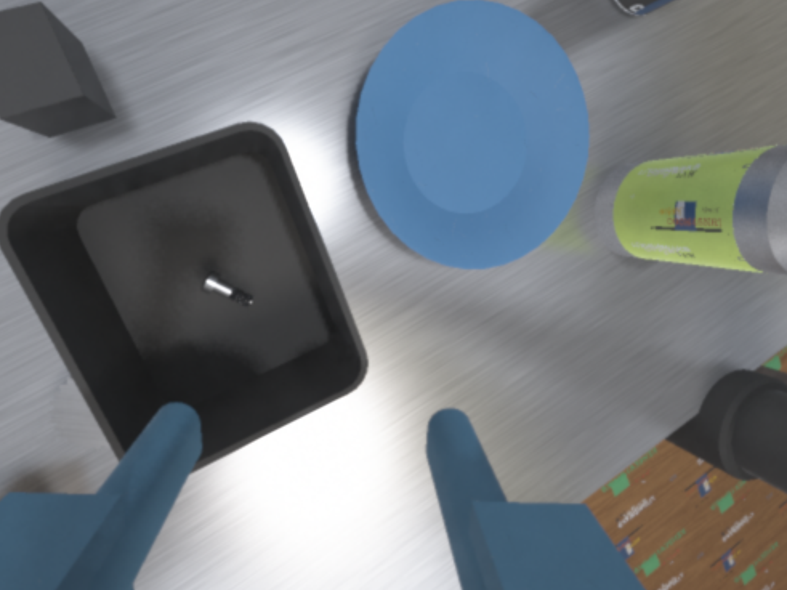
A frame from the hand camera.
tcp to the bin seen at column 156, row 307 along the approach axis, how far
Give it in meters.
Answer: Estimated 0.090 meters.
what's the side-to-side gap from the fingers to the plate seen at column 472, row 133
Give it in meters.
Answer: Around 0.088 meters to the right.
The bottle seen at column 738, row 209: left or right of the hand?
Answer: For the bottle seen at column 738, row 209, it's right.
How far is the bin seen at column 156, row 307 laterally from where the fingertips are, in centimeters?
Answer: From here, 9.3 centimeters to the left.
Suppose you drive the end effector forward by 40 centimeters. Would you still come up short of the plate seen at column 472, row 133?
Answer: No.
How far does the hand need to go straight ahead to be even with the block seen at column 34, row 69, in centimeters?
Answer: Still 5.9 centimeters.
